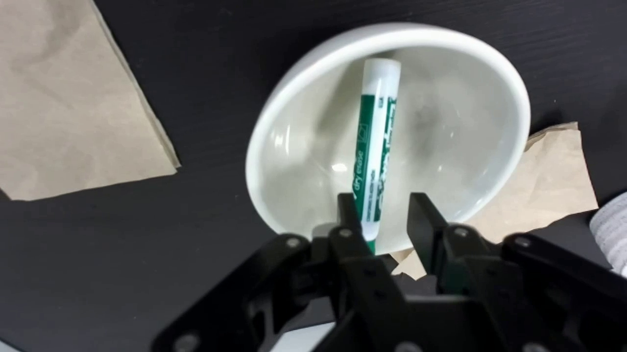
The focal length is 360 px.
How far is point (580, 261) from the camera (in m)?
0.109
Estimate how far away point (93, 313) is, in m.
0.313
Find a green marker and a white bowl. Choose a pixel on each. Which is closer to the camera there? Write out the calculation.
Green marker: at (375, 161), depth: about 17.0 cm
White bowl: at (416, 34), depth: about 11.6 cm
Comparison: 11.6 < 17.0
Closer: white bowl
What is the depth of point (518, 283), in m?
0.094
